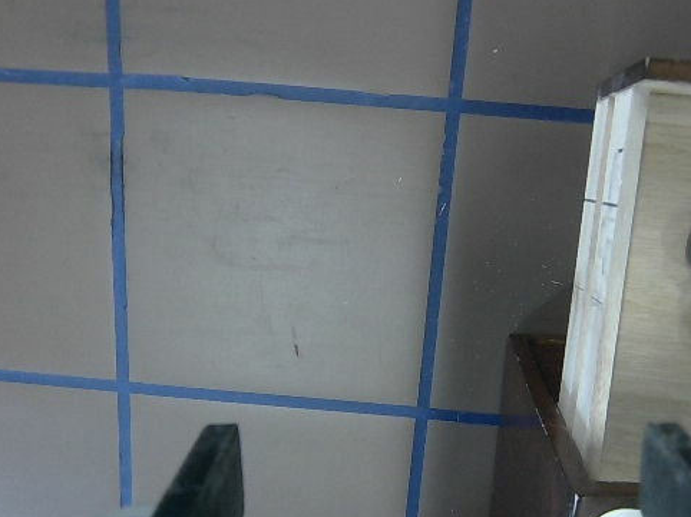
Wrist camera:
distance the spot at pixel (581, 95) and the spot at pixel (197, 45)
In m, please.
Looks like 0.267 metres.

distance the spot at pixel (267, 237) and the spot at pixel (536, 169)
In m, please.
Looks like 0.201 metres.

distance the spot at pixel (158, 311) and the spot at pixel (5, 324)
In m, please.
Looks like 0.123 metres.

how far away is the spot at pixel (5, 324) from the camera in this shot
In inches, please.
The camera is 21.3 inches from the spot at pixel (5, 324).

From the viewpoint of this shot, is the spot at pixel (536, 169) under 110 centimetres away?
yep

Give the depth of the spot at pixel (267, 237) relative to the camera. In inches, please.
Its depth is about 19.7 inches.

